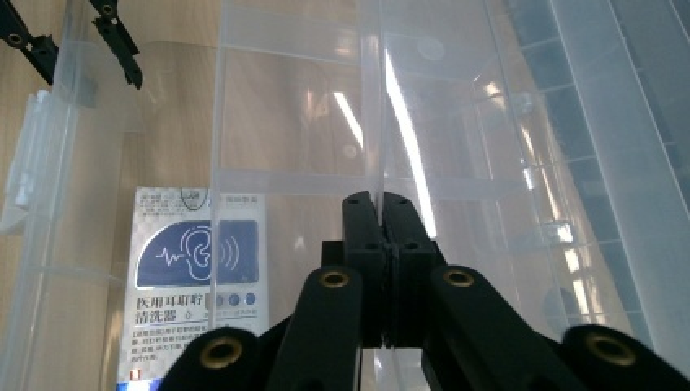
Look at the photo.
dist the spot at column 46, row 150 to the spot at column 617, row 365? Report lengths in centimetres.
about 22.9 centimetres
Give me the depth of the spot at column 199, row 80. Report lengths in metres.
about 0.314 metres
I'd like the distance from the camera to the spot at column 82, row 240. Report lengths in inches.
about 9.8 inches
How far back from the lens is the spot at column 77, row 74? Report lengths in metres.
about 0.196 metres
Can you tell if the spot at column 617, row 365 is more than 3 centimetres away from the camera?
yes
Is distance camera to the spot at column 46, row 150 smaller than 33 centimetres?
yes
